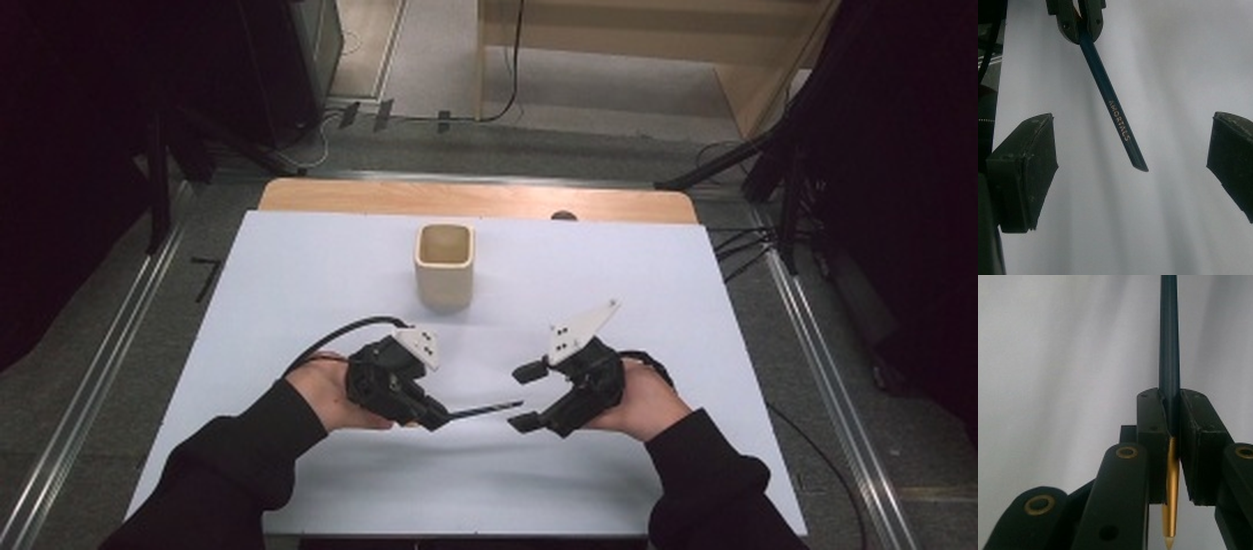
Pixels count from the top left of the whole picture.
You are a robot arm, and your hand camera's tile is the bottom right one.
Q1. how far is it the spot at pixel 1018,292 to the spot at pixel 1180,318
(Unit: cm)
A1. 11.3 centimeters.

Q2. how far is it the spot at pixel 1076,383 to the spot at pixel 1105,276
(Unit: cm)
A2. 8.3 centimeters.

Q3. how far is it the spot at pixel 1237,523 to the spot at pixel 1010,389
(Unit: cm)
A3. 14.4 centimeters.

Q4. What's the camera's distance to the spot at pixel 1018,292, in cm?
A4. 17.8 centimeters.

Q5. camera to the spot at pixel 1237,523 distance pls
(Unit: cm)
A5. 6.5 centimeters.

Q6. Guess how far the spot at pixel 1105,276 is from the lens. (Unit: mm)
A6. 192 millimeters.

